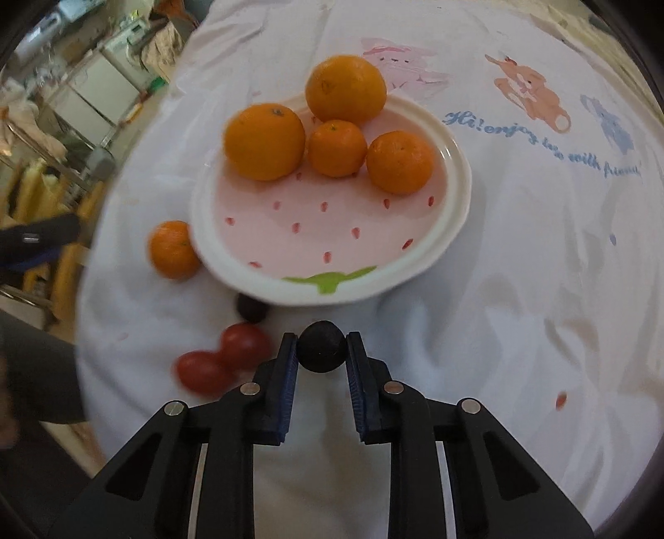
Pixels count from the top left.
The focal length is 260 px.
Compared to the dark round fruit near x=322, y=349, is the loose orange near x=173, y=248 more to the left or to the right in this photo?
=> Left.
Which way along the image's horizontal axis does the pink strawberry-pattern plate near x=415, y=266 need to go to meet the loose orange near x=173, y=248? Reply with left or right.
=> Left.
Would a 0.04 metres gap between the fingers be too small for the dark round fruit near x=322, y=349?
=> No.
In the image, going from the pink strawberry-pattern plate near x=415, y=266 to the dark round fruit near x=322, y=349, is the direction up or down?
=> Down.
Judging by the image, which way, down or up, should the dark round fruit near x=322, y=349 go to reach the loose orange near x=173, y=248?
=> Up.
